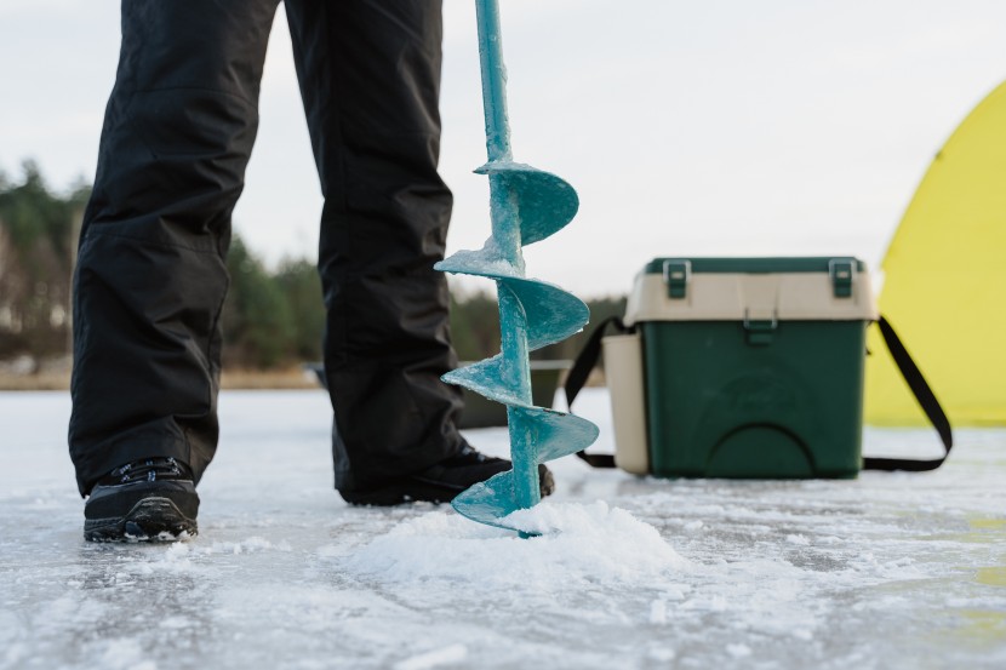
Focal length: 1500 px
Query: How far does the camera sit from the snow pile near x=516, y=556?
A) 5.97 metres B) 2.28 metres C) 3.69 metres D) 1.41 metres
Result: D
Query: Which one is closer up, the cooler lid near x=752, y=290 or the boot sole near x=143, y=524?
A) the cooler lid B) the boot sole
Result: B
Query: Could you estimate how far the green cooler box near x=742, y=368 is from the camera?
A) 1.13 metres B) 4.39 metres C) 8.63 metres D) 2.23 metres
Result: D
